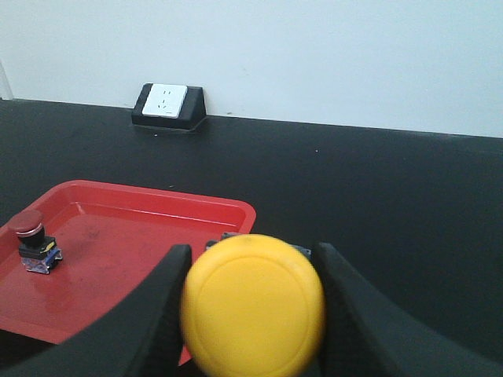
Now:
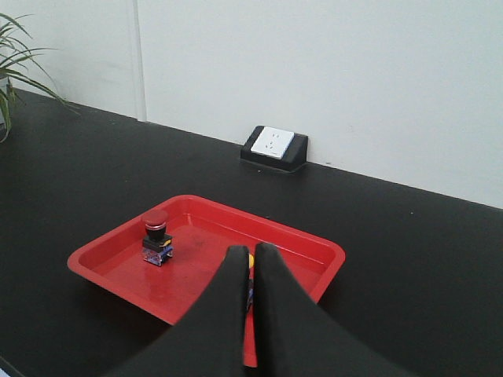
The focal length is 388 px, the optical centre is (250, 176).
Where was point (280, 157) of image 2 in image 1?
[176, 116]
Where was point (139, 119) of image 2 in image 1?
[4, 98]
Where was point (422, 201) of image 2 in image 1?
[325, 136]
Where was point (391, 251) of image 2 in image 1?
[302, 196]
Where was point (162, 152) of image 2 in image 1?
[37, 133]
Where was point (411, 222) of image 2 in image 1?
[317, 161]
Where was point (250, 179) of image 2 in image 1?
[146, 146]
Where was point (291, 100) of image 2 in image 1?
[175, 50]
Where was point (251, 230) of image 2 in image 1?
[154, 206]
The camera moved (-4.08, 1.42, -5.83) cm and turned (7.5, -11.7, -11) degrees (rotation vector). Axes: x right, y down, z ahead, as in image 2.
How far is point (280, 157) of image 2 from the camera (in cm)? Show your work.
Match in image 1: (176, 116)
Lens distortion: small
Corrected for the turn = (176, 116) rotated by (-7.5, 11.7, 11) degrees = (264, 163)
Disparity in x = 264 - 280 = -16 px
Pixels from centre = 264 - 250 = 14 px
Depth = (focal length × move right - pixels from centre × move ahead) / disparity = (388 × (-4.08) - 14 × (-5.83)) / (-16) = (-1583.04 - (-81.62)) / (-16) = -1501.42 / (-16) = 93.8 cm
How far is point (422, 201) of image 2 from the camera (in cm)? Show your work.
Match in image 1: (325, 136)
Lens distortion: small
Corrected for the turn = (325, 136) rotated by (-7.5, 11.7, 11) degrees = (413, 210)
Disparity in x = 413 - 422 = -9 px, too small to triangulate
Estimated depth ≈ 81.7 cm
